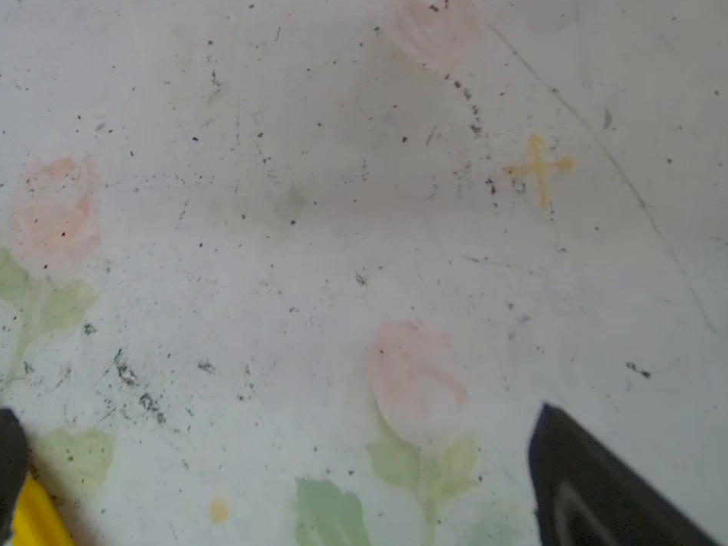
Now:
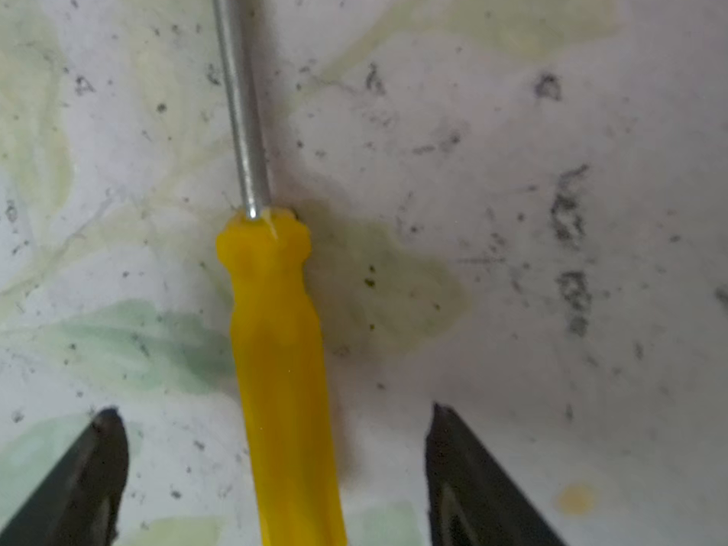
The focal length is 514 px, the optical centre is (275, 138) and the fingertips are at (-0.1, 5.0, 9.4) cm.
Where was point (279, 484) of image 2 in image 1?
out of view
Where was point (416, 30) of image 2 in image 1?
[33, 339]
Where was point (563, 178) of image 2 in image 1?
[115, 359]
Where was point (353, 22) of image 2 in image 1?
[10, 351]
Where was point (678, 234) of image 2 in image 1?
[169, 353]
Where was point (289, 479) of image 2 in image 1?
out of view
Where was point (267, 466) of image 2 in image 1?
out of view
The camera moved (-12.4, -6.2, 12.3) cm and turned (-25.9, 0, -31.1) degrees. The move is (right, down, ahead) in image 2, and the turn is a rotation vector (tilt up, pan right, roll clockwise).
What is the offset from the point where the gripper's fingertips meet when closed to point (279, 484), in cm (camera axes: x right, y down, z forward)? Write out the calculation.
In image 1: out of view, so can't triangulate
Depth ≈ 9.6 cm
Right of the camera ≈ 0.1 cm
Down from the camera ≈ 6.1 cm
From the fingertips = (right, down, depth) − fingertips = (0.1, 6.1, 9.6) − (-0.1, 5.0, 9.4) = (0.2, 1.1, 0.2) cm
Is that point where the fingertips would close? maybe
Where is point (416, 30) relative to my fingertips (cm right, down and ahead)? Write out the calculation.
In image 1: (33, 339)
Lens distortion: small
Without the rotation = (33, 339) rotated by (25.9, 0, 31.1) degrees = (30, -42)
Shift in x = 30 − 416 = -386 px
Pixels from centre = 30 − 275 = -245 px
Depth = (focal length × move right − pixels from centre × move ahead) ÷ shift = (514 × (-12.4) − (-245) × 12.3) ÷ (-386) = (-6373.6 − (-3013.5)) ÷ (-386) = -3360.1 ÷ (-386) = 8.7 cm
Right of the camera = (x − centre x) × depth ÷ focal length = (416 − 275) × 8.7 ÷ 514 = 2.4 cm
Down from the camera = (y − centre y) × depth ÷ focal length = (30 − 138) × 8.7 ÷ 514 = -1.8 cm
From the fingertips = (right, down, depth) − fingertips = (2.4, -1.8, 8.7) − (-0.1, 5.0, 9.4) = (2.5, -6.8, -0.7) cm
Is that point where the fingertips would close? no
